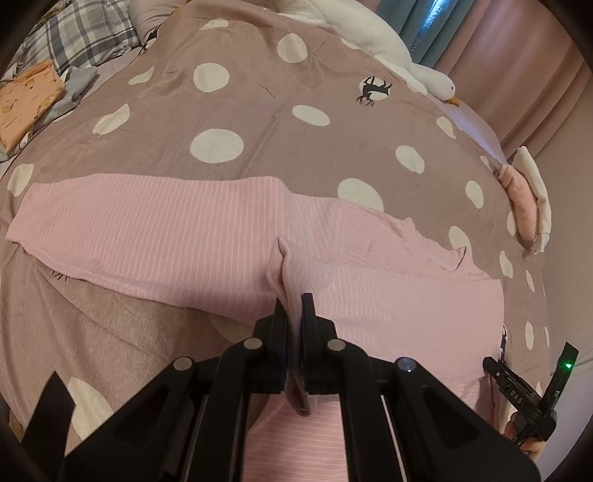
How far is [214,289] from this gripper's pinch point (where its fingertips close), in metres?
0.077

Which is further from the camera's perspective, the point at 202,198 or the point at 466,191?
the point at 466,191

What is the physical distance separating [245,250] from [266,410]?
13.4 cm

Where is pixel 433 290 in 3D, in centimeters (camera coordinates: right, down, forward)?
(16.3, 5.7, 23.3)

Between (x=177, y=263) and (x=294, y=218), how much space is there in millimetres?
118

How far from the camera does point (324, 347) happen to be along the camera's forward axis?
0.253 ft

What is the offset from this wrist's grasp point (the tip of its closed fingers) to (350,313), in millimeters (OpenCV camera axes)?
(44, 24, 49)

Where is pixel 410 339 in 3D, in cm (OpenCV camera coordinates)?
(11.2, 9.6, 19.1)

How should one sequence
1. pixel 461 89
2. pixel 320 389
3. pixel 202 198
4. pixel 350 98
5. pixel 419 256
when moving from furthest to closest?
pixel 461 89 → pixel 350 98 → pixel 419 256 → pixel 202 198 → pixel 320 389

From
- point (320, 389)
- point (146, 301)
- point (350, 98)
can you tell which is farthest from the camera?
point (350, 98)

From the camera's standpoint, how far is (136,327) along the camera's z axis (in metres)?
0.132

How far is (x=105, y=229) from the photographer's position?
159mm

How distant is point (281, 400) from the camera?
5.43 inches

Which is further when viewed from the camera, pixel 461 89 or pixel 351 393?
pixel 461 89

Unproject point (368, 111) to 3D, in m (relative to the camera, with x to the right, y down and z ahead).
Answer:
(0.143, -0.265, 0.390)

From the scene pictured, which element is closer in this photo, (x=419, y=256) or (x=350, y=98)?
(x=419, y=256)

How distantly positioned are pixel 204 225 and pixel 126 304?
101 mm

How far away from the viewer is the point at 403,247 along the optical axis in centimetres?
25.4

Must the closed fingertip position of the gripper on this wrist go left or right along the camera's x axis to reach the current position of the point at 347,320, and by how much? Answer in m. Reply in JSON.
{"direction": "right", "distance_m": 0.042}

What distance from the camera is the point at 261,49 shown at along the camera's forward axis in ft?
1.068

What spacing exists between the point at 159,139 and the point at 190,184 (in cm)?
9.9

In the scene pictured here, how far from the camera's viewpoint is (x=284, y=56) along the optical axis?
34.3cm

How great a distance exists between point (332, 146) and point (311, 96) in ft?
0.483

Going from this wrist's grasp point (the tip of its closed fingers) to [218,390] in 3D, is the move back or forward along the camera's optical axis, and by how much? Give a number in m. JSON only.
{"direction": "back", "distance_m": 0.077}

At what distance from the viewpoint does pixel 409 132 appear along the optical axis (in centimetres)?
38.9

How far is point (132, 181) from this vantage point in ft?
0.628

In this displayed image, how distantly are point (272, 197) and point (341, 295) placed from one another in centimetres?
10.8
